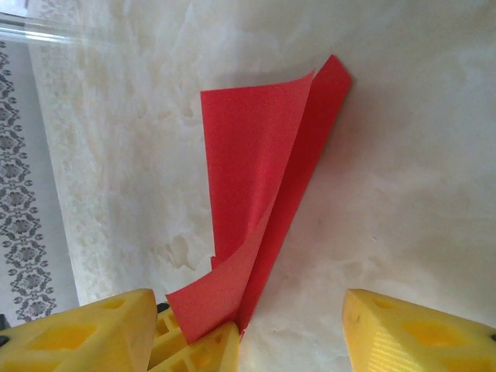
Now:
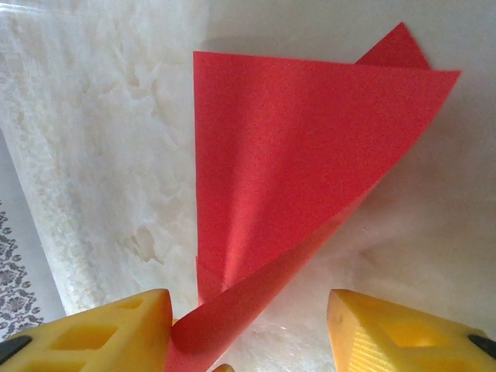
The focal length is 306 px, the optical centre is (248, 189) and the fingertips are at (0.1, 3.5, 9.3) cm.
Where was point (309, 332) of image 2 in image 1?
[324, 328]
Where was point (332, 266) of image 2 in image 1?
[345, 270]
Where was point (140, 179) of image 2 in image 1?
[182, 193]
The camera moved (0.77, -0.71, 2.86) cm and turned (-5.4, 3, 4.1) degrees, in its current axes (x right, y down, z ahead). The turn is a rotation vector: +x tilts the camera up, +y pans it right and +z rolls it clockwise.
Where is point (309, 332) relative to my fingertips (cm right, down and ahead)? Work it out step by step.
In image 1: (324, 328)
Lens distortion: small
Without the rotation = (324, 328) rotated by (5.4, -3, -4.1) degrees = (313, 288)
Disparity in y = 288 - 332 = -44 px
Pixels from centre = 288 - 189 = 99 px
Depth = (focal length · move down - pixels from centre · move ahead) / disparity = (306 · (-0.71) - 99 · 2.86) / (-44) = (-217.26 - 283.14) / (-44) = -500.4 / (-44) = 11.4 cm
Right of the camera = (x - centre x) · depth / focal length = (309 - 248) · 11.4 / 306 = 2.3 cm
Down from the camera = (y - centre y) · depth / focal length = (332 - 189) · 11.4 / 306 = 5.3 cm
Offset = (right, down, depth) - fingertips = (2.3, 5.3, 11.4) - (0.1, 3.5, 9.3) = (2.2, 1.8, 2.1) cm
Would the fingertips close on that exact spot? no
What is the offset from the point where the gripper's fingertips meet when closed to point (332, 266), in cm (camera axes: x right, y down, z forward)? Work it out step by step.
In image 1: (345, 270)
Lens distortion: small
Without the rotation = (345, 270) rotated by (5.4, -3, -4.1) degrees = (330, 233)
Disparity in y = 233 - 266 = -33 px
Pixels from centre = 233 - 189 = 44 px
Depth = (focal length · move down - pixels from centre · move ahead) / disparity = (306 · (-0.71) - 44 · 2.86) / (-33) = (-217.26 - 125.84) / (-33) = -343.1 / (-33) = 10.4 cm
Right of the camera = (x - centre x) · depth / focal length = (332 - 248) · 10.4 / 306 = 2.9 cm
Down from the camera = (y - centre y) · depth / focal length = (266 - 189) · 10.4 / 306 = 2.6 cm
Offset = (right, down, depth) - fingertips = (2.9, 2.6, 10.4) - (0.1, 3.5, 9.3) = (2.8, -0.9, 1.1) cm
Would the fingertips close on that exact spot? maybe
